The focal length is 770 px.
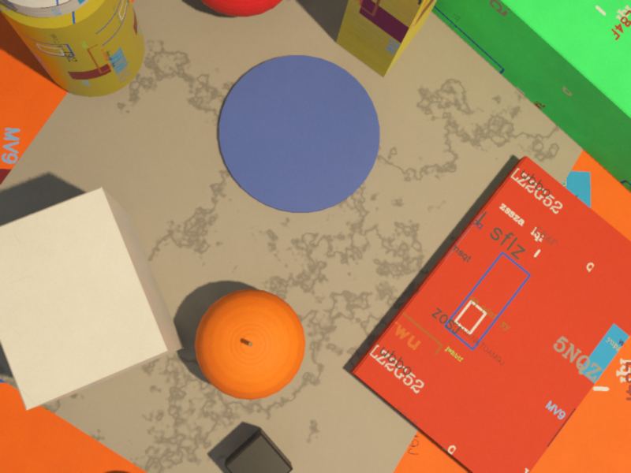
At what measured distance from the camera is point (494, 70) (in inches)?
19.90

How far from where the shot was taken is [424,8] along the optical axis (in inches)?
16.65

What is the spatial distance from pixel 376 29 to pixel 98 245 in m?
0.201

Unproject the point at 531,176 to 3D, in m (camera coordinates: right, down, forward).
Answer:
(0.136, -0.037, 0.483)

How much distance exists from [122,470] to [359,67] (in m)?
0.289

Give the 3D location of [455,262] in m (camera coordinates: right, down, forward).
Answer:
(0.086, 0.016, 0.472)

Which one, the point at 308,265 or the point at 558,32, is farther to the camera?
the point at 308,265

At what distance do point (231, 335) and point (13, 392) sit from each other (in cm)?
14.5

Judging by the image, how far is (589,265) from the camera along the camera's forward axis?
18.85 inches

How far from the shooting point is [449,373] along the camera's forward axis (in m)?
0.463

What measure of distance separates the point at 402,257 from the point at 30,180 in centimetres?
23.5

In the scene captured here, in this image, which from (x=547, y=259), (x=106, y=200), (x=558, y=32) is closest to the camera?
(x=106, y=200)

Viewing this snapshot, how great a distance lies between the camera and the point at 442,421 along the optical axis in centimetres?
45.9

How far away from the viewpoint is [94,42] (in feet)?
1.312

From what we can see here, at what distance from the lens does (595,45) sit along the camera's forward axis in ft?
1.444

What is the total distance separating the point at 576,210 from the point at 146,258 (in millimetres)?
268

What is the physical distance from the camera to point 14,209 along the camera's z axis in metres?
0.467

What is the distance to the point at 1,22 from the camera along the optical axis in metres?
0.482

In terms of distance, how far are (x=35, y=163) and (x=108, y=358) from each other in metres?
0.163

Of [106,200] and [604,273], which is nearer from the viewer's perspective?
[106,200]

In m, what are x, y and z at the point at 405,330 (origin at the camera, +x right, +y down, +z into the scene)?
(0.054, 0.057, 0.464)

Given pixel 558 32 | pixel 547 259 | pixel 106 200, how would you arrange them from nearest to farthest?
pixel 106 200, pixel 558 32, pixel 547 259
